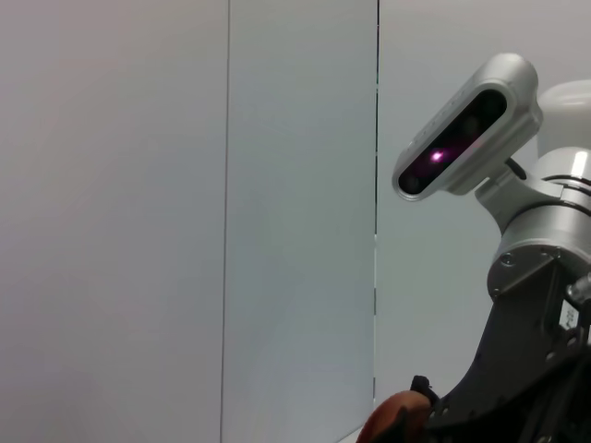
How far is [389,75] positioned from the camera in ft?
3.08

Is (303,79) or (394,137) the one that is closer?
(303,79)

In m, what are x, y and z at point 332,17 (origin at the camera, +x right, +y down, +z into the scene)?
(0.064, -0.305, 0.833)

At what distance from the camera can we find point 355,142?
89.1 cm

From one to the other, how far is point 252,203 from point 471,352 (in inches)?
17.20

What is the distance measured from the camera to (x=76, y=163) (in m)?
0.47

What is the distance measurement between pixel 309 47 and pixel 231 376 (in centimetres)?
45.1

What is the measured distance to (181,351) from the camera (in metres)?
0.58

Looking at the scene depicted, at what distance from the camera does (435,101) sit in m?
0.90

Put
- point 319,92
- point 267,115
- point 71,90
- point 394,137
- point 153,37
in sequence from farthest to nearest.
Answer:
point 394,137 → point 319,92 → point 267,115 → point 153,37 → point 71,90

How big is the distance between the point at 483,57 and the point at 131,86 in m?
0.57

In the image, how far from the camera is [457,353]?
879 mm

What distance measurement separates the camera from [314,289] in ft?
2.59

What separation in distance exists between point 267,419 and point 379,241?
37.1 cm

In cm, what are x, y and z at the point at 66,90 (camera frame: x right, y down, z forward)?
(-18.4, -11.0, 46.9)

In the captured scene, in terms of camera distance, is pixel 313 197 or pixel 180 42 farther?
pixel 313 197

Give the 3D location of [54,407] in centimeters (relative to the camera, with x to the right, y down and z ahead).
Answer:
(-18.9, 14.8, 45.7)

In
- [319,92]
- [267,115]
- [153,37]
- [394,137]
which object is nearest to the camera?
[153,37]

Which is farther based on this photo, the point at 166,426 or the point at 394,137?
the point at 394,137

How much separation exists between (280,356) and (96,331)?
0.945ft

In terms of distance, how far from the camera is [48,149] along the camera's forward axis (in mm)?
454

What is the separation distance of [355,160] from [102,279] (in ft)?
1.64

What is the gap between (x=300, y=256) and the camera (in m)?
0.76
